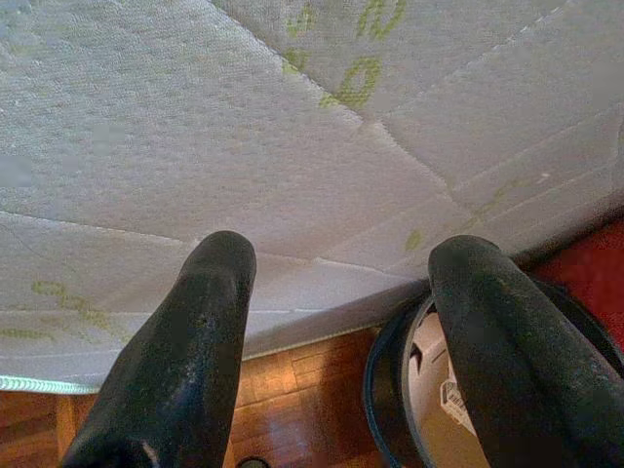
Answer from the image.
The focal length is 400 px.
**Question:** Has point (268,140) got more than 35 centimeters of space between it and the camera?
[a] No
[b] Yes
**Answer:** [a] No

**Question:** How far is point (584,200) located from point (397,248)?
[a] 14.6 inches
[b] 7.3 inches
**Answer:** [b] 7.3 inches

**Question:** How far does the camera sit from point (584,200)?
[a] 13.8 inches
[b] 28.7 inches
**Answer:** [a] 13.8 inches

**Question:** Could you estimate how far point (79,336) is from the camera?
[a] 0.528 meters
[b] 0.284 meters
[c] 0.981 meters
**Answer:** [b] 0.284 meters

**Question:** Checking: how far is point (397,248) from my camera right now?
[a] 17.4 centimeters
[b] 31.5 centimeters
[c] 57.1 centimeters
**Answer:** [b] 31.5 centimeters

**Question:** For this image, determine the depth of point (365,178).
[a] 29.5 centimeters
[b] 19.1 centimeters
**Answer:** [b] 19.1 centimeters

